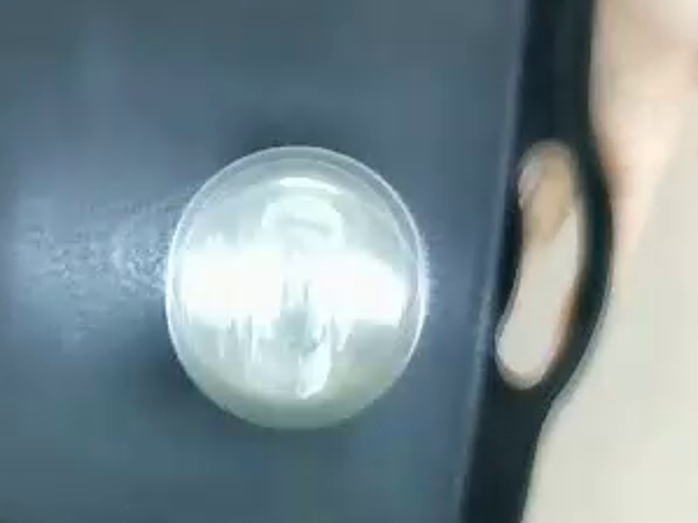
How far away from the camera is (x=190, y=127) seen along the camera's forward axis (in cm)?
32.2

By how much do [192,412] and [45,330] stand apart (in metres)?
0.07

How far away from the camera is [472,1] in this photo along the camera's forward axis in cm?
32.4

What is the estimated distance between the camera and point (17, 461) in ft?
1.10

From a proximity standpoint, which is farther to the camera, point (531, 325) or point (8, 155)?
point (531, 325)

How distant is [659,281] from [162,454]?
32.4cm

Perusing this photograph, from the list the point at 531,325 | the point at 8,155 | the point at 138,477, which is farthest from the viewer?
the point at 531,325

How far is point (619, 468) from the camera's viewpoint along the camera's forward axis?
518 mm

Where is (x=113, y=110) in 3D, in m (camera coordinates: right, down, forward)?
(-0.090, -0.060, 0.319)

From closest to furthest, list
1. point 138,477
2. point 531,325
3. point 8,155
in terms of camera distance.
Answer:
point 8,155 < point 138,477 < point 531,325

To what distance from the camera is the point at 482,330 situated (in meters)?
0.35

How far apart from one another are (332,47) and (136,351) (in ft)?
0.47

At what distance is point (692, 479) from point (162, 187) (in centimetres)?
39.9

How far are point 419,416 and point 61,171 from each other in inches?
6.96

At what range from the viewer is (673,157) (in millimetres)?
500

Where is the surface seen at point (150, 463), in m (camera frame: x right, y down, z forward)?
(-0.083, 0.084, 0.342)

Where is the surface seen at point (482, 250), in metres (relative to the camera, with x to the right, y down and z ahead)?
(0.054, -0.005, 0.342)

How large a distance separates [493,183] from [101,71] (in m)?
0.16

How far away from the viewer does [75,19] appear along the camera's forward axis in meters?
0.31

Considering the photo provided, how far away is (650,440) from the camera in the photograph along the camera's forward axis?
51.7 cm

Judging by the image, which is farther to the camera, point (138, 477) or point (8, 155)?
point (138, 477)

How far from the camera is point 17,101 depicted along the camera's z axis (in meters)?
0.32

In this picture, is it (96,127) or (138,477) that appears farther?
(138,477)
